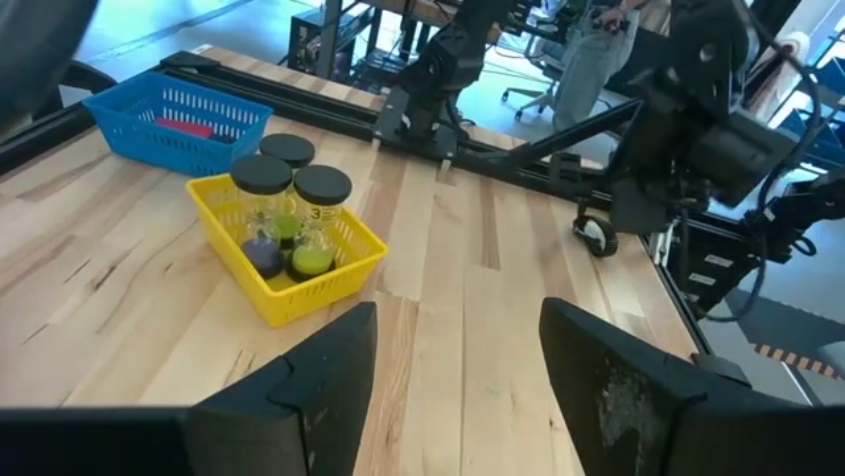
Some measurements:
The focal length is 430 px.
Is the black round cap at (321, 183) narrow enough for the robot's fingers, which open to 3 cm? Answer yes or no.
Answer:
No
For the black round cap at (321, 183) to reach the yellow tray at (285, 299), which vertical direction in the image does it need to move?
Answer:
down
